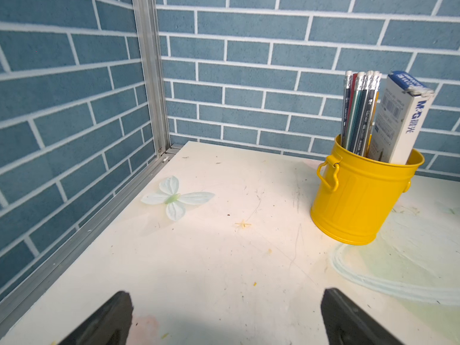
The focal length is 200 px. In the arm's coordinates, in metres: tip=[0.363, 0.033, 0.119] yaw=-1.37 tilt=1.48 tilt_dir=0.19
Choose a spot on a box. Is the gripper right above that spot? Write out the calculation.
Box: pixel (399, 117)
Going straight down, the gripper lands: below the picture
Gap right in the picture ~ 0.174 m
Gap up in the picture ~ 0.149 m
Picture right, in the arm's axes = (cos(yaw), sin(yaw)) = (cos(-1.37), sin(-1.37)) = (0.199, -0.980)
Picture up, in the arm's axes = (-sin(yaw), cos(yaw)) = (0.980, 0.199)
Move = gap right * picture right + gap up * picture up = 0.174 * (0.199, -0.980) + 0.149 * (0.980, 0.199) = (0.181, -0.141) m
Goal = tip + move = (0.363, 0.033) + (0.181, -0.141) = (0.544, -0.108) m
Distance to move = sqrt(0.181**2 + (-0.141)**2) = 0.229 m
Lined up (within 0.02 m)? 0.229 >= 0.02, so no
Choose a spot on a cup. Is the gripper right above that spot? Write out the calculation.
Cup: pixel (356, 198)
Going straight down, the gripper lands: below the picture
Gap right in the picture ~ 0.157 m
Gap up in the picture ~ 0.134 m
Picture right, in the arm's axes = (cos(yaw), sin(yaw)) = (cos(-1.37), sin(-1.37)) = (0.199, -0.980)
Picture up, in the arm's axes = (-sin(yaw), cos(yaw)) = (0.980, 0.199)
Move = gap right * picture right + gap up * picture up = 0.157 * (0.199, -0.980) + 0.134 * (0.980, 0.199) = (0.163, -0.127) m
Goal = tip + move = (0.363, 0.033) + (0.163, -0.127) = (0.526, -0.094) m
Distance to move = sqrt(0.163**2 + (-0.127)**2) = 0.207 m
Lined up (within 0.02 m)? 0.207 >= 0.02, so no
